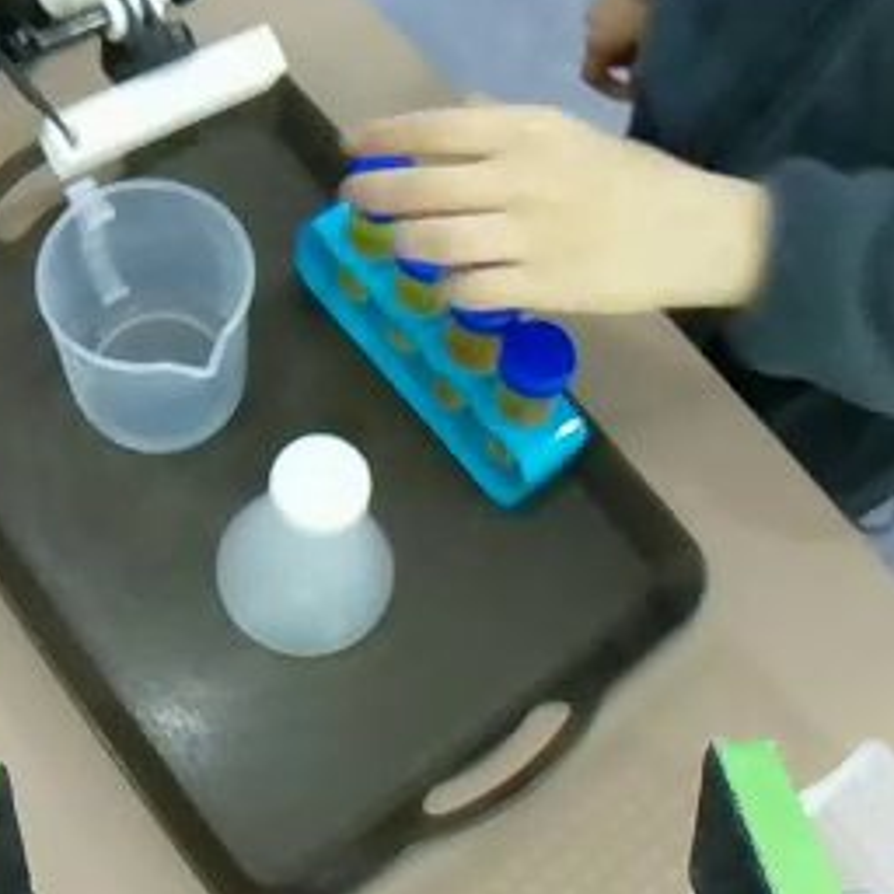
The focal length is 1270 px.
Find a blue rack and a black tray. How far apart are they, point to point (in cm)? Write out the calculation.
Blue rack: at (515, 459), depth ≈ 59.6 cm
Black tray: at (288, 773), depth ≈ 57.6 cm
Difference in the image plane ≈ 18.1 cm
Depth difference = 59.6 - 57.6 = 2.0 cm
Total distance = √(difference in the image plane² + depth difference²) = √(18.1² + 2.0²) = 18.2 cm
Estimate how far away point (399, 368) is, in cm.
63.9
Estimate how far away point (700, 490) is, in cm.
64.9
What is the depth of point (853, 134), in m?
0.578
